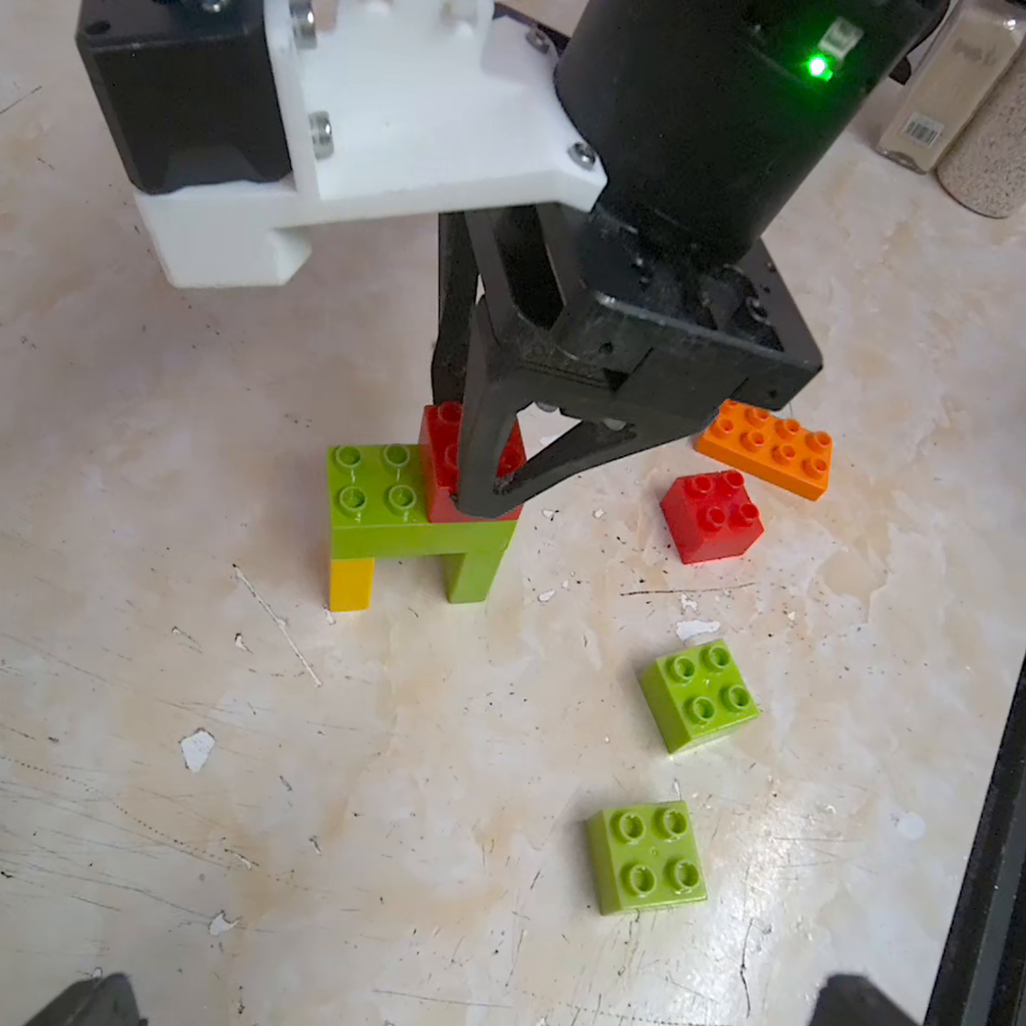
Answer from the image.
- Please estimate how far the yellow leg located at (354, 569) lies from the small green brick located at (644, 850). I need it in cm.
- Around 13.7 cm
- narrower than 7.8 cm, the small green brick located at (644, 850)?
- Yes
